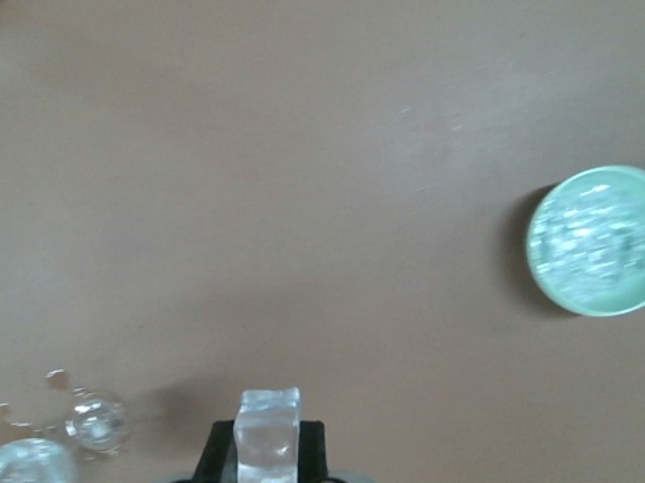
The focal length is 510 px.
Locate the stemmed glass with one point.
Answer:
[20,471]

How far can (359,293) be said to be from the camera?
531 mm

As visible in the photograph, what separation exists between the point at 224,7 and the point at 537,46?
1.021 feet

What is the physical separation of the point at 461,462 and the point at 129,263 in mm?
411

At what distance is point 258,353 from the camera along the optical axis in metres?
0.538

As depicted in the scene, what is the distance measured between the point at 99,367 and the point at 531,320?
1.508 ft

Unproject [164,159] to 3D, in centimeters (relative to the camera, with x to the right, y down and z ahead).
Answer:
(-16.4, -8.5, 52.9)

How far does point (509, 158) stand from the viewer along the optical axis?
0.520m

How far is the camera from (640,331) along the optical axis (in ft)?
1.727

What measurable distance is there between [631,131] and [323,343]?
1.215ft

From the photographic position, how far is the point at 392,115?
52.1cm

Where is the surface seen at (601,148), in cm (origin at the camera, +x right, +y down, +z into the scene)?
(27.5, -9.1, 51.8)

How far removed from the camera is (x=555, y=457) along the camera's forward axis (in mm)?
536

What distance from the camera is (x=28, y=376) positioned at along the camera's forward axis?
54.5 cm

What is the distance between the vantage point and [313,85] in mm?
521
